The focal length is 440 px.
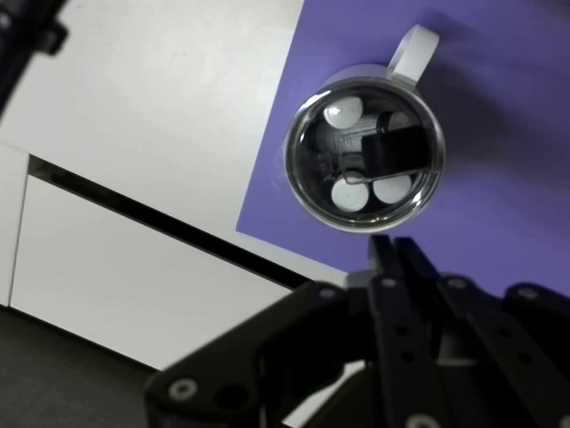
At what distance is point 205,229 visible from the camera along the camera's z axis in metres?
0.379

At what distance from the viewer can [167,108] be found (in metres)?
0.344

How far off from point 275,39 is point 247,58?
0.024 m

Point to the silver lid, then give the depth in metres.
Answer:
(363, 155), 0.232 metres

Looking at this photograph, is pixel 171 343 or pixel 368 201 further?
pixel 171 343

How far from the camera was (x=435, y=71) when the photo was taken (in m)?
0.293

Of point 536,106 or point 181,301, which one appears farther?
point 181,301

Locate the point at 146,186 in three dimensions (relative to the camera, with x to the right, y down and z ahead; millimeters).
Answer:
(-115, -23, 375)

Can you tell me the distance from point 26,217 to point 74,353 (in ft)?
0.493

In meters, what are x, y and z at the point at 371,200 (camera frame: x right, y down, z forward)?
(0.050, -0.008, 0.249)

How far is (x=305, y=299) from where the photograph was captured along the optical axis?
4.61 inches

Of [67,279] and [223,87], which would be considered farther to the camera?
[67,279]

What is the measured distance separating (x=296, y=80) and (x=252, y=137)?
0.056 meters

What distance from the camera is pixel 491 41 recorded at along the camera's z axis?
279 millimetres

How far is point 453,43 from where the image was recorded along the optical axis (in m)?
0.283

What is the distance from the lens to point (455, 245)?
33.9 centimetres

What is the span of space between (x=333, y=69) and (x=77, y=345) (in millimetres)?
380

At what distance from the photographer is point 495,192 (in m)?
0.316
